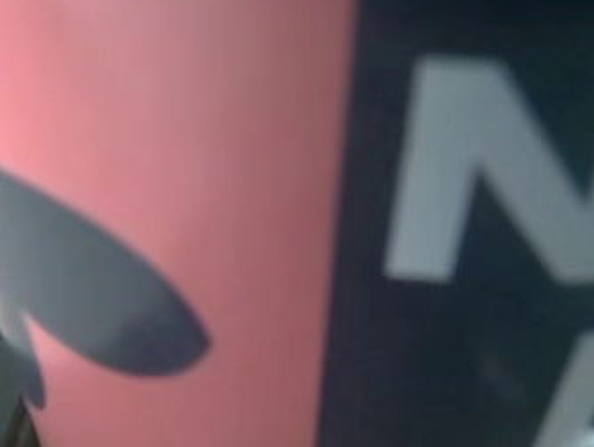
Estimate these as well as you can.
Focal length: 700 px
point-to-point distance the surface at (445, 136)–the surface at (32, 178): 3.1 cm
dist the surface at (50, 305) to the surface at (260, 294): 2.0 cm
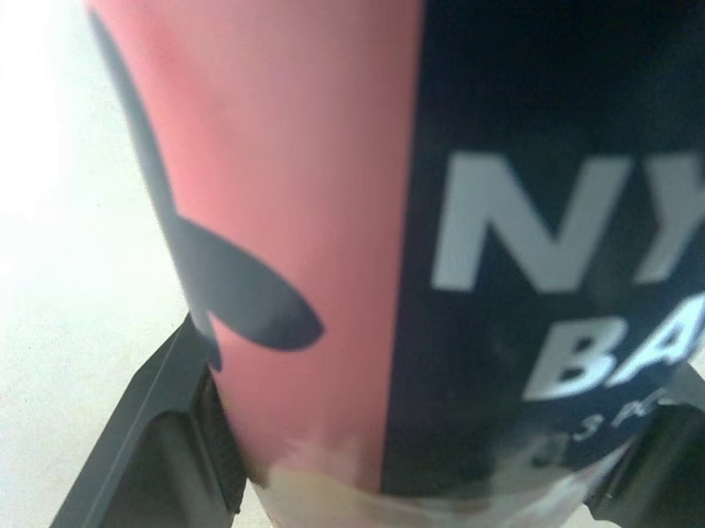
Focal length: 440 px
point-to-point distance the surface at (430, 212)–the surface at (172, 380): 4.4 cm
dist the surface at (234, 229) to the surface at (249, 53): 2.0 cm
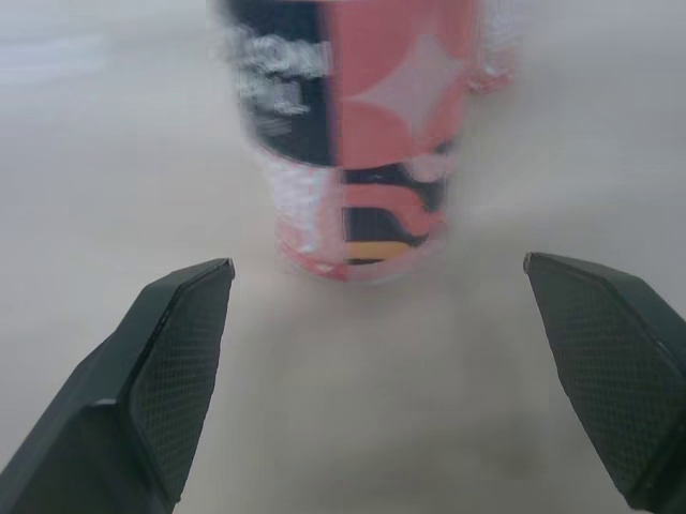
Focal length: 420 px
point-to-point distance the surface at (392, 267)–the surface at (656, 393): 8.5 cm
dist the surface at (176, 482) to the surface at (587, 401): 7.4 cm
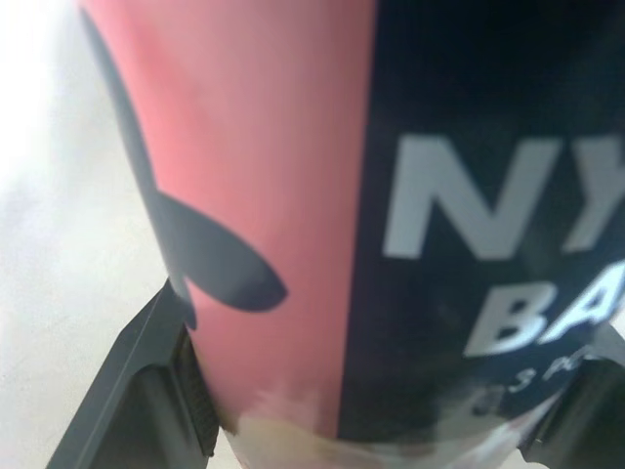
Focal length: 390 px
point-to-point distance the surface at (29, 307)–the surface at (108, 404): 8.9 cm
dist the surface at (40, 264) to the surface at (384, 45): 13.6 cm
